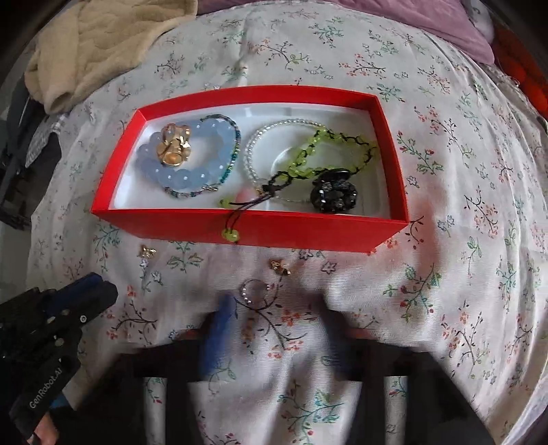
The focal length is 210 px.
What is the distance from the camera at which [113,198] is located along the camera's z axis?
11.2cm

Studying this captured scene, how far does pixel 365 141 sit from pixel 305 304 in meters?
0.108

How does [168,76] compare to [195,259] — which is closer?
[195,259]

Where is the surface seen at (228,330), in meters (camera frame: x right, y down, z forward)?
(-0.031, 0.059, 0.128)

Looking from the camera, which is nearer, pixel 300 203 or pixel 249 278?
pixel 300 203

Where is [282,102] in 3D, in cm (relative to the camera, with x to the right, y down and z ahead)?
(0.5, -9.2, 12.0)

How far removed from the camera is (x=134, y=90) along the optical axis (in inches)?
8.68

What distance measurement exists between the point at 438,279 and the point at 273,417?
14.9 cm

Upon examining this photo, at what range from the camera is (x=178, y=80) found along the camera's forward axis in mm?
201

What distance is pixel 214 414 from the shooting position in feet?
0.359

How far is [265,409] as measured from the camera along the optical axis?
110mm

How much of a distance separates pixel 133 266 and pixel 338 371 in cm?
17.0

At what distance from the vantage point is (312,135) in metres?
0.120

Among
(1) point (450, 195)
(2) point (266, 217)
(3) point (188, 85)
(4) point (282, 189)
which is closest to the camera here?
(2) point (266, 217)

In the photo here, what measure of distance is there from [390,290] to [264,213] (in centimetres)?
9.9

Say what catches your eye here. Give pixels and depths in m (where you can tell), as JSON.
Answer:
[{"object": "beaded ring", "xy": [254, 290]}, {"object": "red box", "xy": [240, 229], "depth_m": 0.106}]

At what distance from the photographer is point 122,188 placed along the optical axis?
0.117 m

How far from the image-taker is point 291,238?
113 mm
